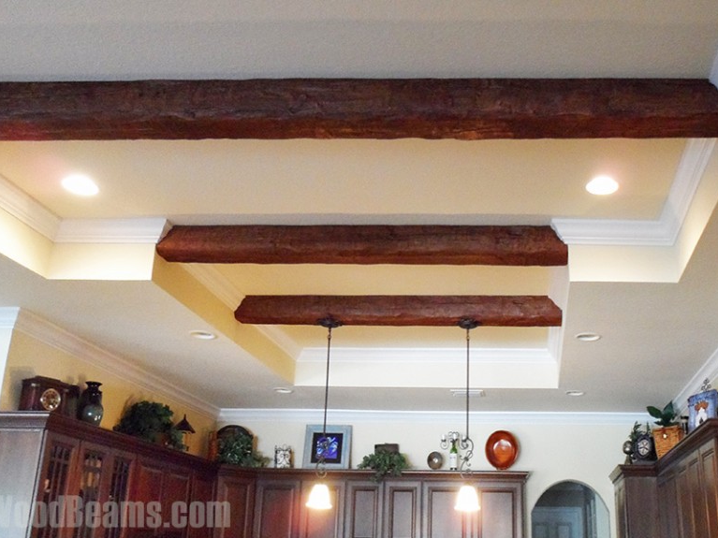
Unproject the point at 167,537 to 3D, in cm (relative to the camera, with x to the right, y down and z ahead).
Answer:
(-139, 195, 584)

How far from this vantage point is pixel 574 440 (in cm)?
687

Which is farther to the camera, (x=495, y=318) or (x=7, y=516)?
(x=495, y=318)

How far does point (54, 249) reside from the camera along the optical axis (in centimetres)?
411

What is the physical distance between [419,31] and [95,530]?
3.72m

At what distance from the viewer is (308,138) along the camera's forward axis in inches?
119

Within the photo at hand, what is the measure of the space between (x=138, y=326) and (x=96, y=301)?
1.58 ft

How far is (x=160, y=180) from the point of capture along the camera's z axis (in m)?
3.59

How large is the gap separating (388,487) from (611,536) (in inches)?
72.6

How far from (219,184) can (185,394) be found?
349cm

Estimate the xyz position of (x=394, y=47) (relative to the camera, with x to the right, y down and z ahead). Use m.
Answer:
(0.11, -0.71, 2.59)

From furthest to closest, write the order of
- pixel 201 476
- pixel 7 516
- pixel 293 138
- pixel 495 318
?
pixel 201 476 → pixel 495 318 → pixel 7 516 → pixel 293 138

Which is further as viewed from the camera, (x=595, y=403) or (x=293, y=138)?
(x=595, y=403)

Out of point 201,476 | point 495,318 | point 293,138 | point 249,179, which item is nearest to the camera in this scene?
point 293,138

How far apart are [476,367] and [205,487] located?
2419mm

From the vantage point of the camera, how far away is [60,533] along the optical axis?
4462mm

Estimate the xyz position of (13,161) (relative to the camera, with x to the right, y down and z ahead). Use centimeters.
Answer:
(-148, -46, 345)

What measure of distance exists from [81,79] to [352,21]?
1.05 m

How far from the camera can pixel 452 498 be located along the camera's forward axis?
668 centimetres

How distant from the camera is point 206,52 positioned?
266 cm

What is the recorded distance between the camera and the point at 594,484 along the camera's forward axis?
6.72m

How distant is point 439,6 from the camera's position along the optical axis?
2.39 metres
